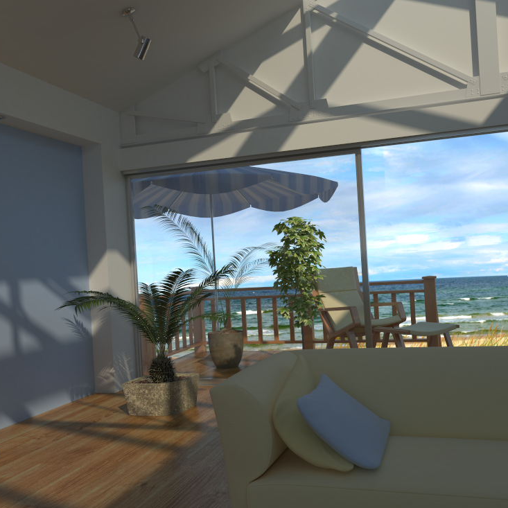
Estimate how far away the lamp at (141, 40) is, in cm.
430.5
